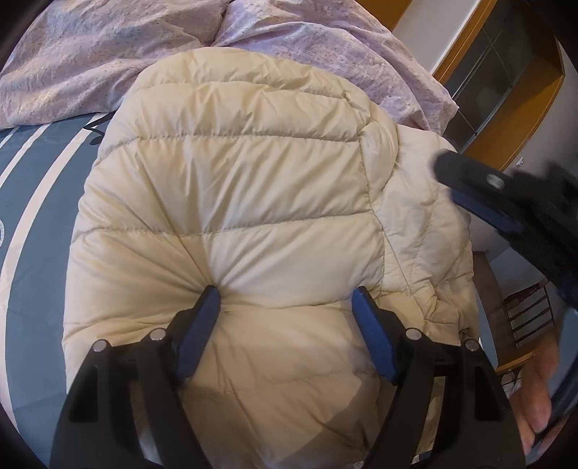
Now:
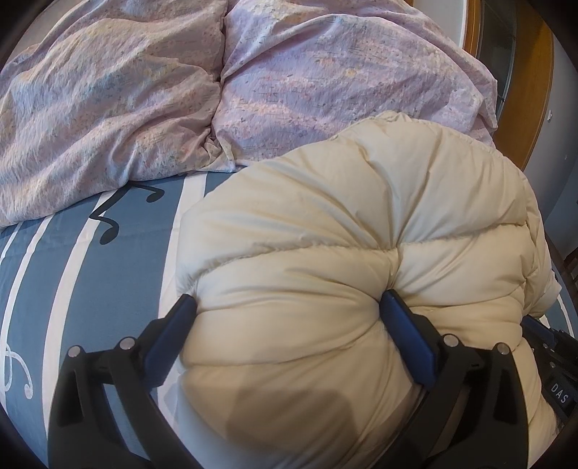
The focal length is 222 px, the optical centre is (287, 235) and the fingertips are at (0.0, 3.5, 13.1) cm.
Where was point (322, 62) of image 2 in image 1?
[280, 55]
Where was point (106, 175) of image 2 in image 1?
[105, 100]
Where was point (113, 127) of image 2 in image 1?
[122, 65]
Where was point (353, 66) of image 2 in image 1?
[303, 61]
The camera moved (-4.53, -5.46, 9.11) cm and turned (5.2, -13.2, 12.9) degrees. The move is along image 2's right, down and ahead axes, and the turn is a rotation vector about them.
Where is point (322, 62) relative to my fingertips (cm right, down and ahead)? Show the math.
Match in image 1: (280, 55)
Lens distortion: too large to triangulate
Estimated depth ≈ 18.9 cm
Right of the camera ≈ 3.8 cm
Down from the camera ≈ -19.1 cm
From the fingertips = (right, down, depth) - fingertips = (3.8, -19.1, 18.9) - (0.0, 3.5, 13.1) = (3.8, -22.6, 5.8) cm
Would closing now pinch that exact spot? no
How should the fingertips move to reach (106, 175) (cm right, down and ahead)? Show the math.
Match in image 1: (105, 100)
Lens distortion: too large to triangulate
Estimated depth ≈ 20.3 cm
Right of the camera ≈ -22.9 cm
Down from the camera ≈ -7.6 cm
From the fingertips = (right, down, depth) - fingertips = (-22.9, -7.6, 20.3) - (0.0, 3.5, 13.1) = (-22.9, -11.1, 7.2) cm
Would closing now pinch that exact spot? no
